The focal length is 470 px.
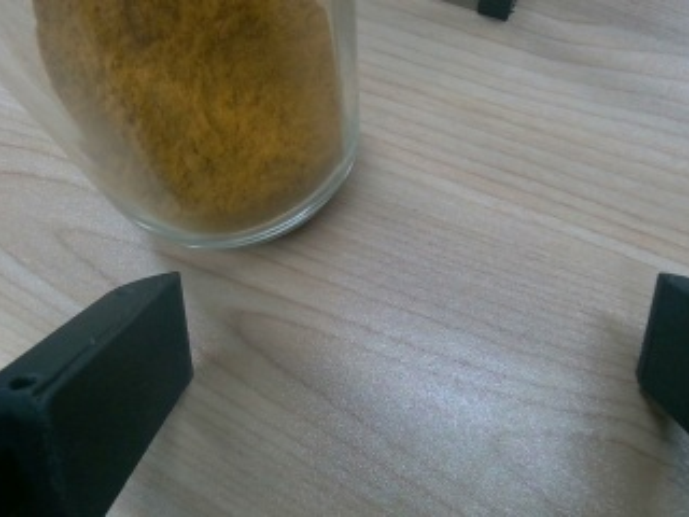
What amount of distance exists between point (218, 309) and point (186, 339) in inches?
0.47

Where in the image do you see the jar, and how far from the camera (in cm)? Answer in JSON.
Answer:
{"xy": [207, 110], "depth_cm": 4.9}

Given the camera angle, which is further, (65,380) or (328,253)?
(328,253)

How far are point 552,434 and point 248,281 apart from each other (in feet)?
0.15

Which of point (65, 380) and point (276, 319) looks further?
point (276, 319)

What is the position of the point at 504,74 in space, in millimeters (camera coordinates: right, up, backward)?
(31, 35, -87)

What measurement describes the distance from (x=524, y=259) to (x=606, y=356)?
17mm

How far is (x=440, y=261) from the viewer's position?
0.224 feet

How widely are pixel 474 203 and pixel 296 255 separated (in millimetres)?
29

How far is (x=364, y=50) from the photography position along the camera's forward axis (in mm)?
92

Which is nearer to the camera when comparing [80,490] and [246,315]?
[80,490]

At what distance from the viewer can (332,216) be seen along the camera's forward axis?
7.3cm

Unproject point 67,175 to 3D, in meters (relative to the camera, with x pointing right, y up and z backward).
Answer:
(-0.046, 0.014, -0.081)

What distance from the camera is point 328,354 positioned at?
6.2cm

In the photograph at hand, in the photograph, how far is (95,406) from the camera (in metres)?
0.04

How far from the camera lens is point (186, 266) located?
71 mm

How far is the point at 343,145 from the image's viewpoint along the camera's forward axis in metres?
0.07

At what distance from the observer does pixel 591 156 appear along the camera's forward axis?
0.252 ft
